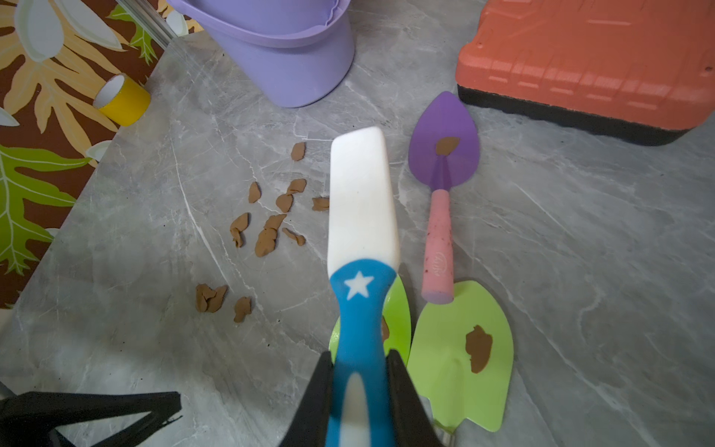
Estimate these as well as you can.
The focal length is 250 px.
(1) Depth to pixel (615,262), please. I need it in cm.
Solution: The camera is 19.7 centimetres from pixel (615,262).
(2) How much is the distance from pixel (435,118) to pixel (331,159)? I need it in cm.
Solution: About 18.3 centimetres, straight-line.
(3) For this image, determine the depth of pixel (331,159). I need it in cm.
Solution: Close to 14.8 centimetres.
